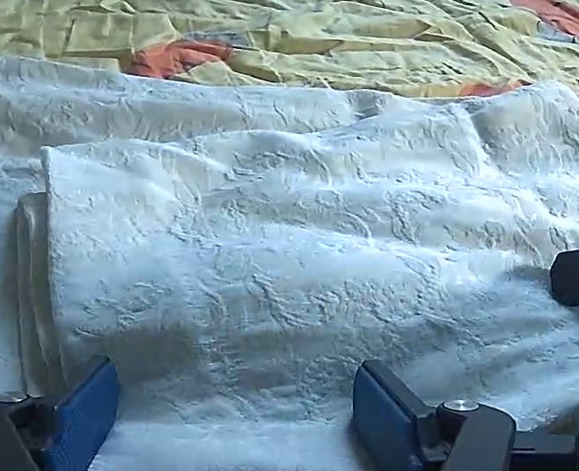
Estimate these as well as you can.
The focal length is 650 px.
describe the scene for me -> A pale, textured cloth lies folded on more whitish fabric, with a wrinkled yellowish patterned cloth with reddish patches behind it. Two blue and black gripper fingers reach in from the bottom edge, and part of a dark object shows at the right edge.
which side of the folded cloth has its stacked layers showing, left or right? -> the left side
Which of the white towel near 219,242 and the spot at 304,421 is at the greater distance from the camera? -> the white towel near 219,242
which one is more distant the spot at 389,458 or the spot at 498,79 -> the spot at 498,79
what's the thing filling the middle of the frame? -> It's a folded piece of pale, whitish cloth with a textured pattern.
Could you work out the distance between the spot at 389,458 and the spot at 446,73, in centimeters? -> 29.4 cm
Please determine how far apart the white towel near 219,242 and the spot at 557,32 are. [centimeters] -> 39.7 cm
